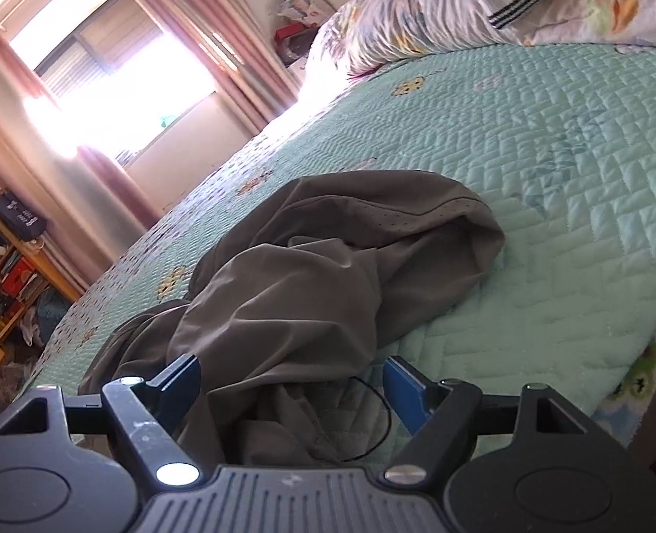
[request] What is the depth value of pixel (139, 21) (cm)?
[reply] Its depth is about 249.1 cm.
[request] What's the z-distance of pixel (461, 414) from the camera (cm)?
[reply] 7.7 cm.
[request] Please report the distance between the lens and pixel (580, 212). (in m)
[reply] Somewhere near 0.195 m.
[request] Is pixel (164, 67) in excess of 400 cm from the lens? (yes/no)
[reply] No.
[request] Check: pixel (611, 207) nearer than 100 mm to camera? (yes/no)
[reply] No.
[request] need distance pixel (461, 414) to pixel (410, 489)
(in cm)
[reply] Just about 2.8 cm.
